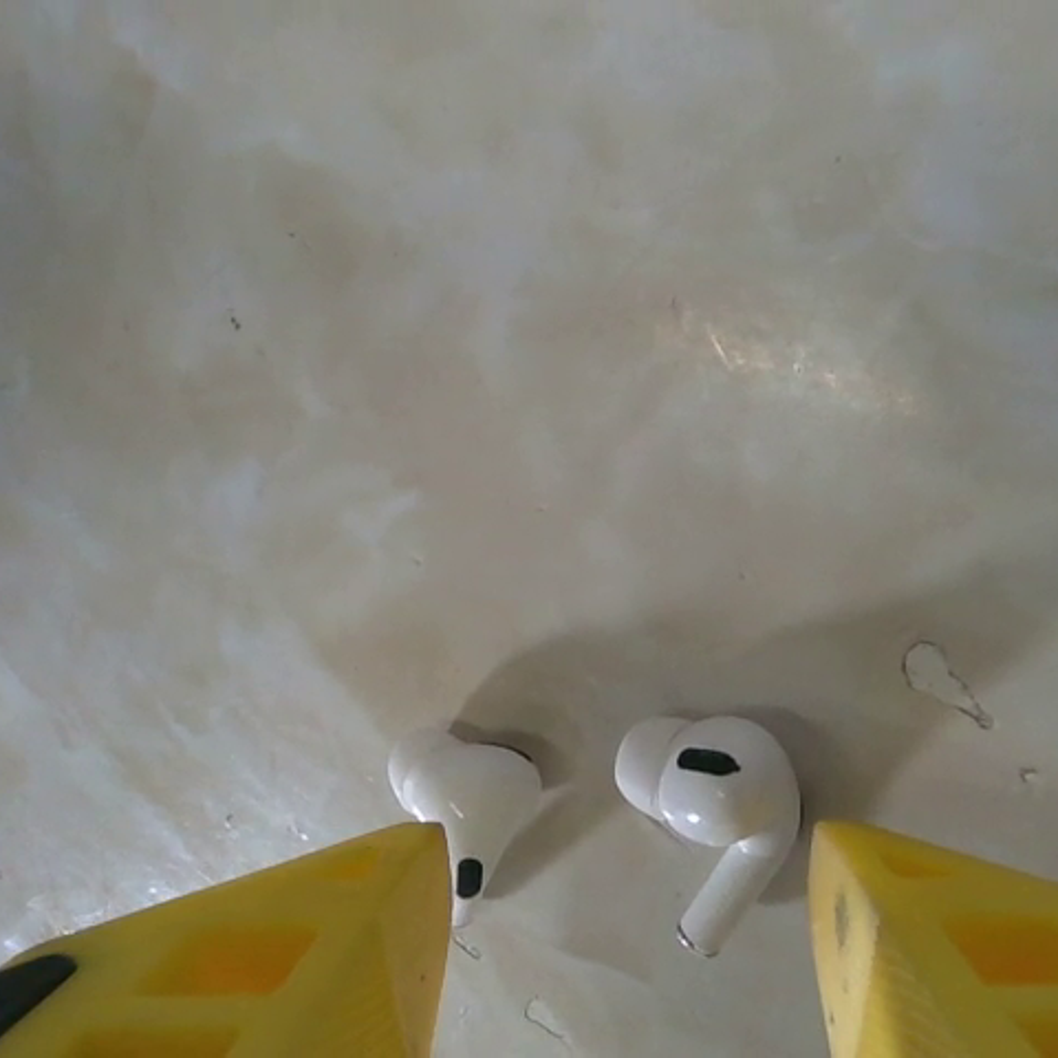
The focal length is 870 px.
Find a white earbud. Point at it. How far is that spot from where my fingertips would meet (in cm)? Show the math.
Where the fingertips would meet: at (630, 865), depth ≈ 9.3 cm
White earbud: at (715, 781), depth ≈ 10.1 cm
Forward = object depth - fingertip depth = 10.1 - 9.3 = 0.8 cm
Right of the fingertips ≈ 1.0 cm
Down from the fingertips ≈ -0.7 cm
Straight-line distance = √(forward² + right² + down²) = √(0.8² + 1.0² + (-0.7)²) = 1.5 cm
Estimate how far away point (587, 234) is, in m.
0.11
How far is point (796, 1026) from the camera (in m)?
0.11
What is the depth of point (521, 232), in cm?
11.3
